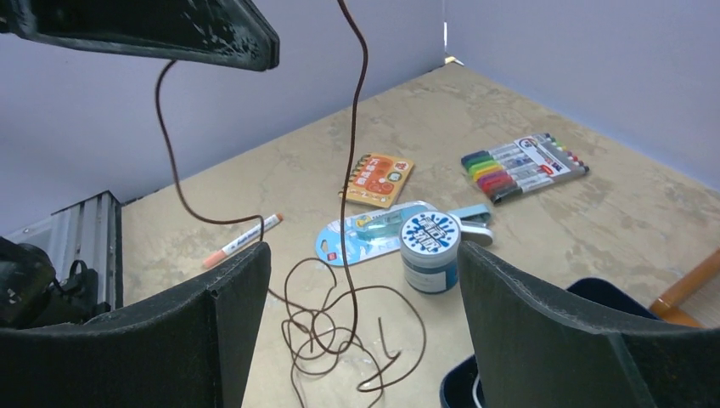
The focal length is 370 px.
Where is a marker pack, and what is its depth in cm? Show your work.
Location: (514, 169)
Edge pixels: (474, 182), (569, 150)
Size in the image = √((569 - 474)² + (182 - 150)²) = 100 px
Real size ≈ 14.5 cm
Depth = focal length · real size / size in the image = 370 · 14.5 / 100 = 53.6 cm
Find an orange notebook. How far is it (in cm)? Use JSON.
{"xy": [381, 173], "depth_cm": 55.3}
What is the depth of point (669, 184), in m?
0.458
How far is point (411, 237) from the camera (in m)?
0.383
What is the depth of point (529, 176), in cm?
49.4
